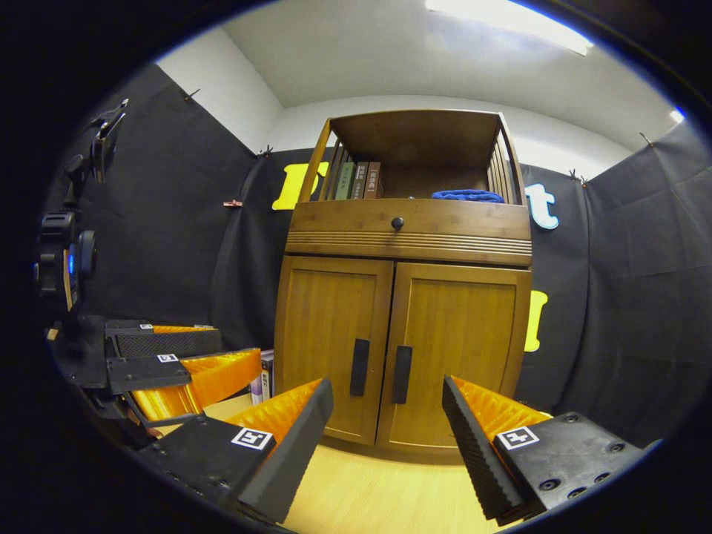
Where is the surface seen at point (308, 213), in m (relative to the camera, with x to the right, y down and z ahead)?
(-0.123, -0.153, 0.579)

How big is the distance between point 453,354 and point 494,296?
0.153m

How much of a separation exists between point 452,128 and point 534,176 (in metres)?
0.683

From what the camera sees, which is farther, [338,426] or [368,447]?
[368,447]

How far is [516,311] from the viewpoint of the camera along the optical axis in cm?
37.3

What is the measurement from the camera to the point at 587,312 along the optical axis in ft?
2.348

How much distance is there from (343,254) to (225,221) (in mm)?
885

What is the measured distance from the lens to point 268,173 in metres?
1.198

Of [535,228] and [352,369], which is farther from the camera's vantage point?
[535,228]

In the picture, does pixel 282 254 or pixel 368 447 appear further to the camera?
pixel 282 254

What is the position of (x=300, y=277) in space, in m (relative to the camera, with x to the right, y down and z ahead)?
(-0.129, 0.026, 0.544)

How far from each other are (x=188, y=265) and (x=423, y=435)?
1099 millimetres

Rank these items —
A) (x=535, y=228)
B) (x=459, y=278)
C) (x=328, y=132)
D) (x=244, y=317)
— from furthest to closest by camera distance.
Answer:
(x=244, y=317), (x=535, y=228), (x=328, y=132), (x=459, y=278)

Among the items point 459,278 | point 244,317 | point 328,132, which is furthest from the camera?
point 244,317

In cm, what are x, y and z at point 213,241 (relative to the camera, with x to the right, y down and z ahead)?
(-69.9, -14.2, 100.5)

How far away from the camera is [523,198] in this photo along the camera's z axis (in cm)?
42.0

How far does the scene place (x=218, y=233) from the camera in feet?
3.391

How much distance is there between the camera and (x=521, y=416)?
6.8cm

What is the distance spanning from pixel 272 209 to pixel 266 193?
0.426ft

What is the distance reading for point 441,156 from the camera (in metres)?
0.811

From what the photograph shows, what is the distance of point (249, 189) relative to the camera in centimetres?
117.7

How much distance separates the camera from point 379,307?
47.3 centimetres

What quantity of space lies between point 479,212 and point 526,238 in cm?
11.8
